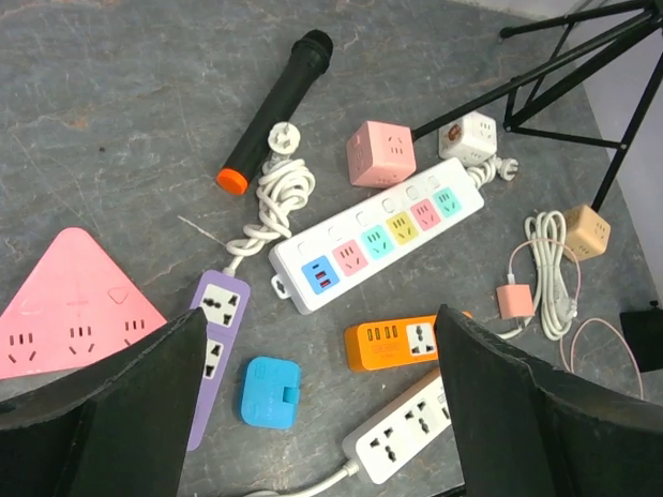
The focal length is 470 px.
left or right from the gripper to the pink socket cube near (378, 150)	right
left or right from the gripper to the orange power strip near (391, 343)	right
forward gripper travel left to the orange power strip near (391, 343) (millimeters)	167
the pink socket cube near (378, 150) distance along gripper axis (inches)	14
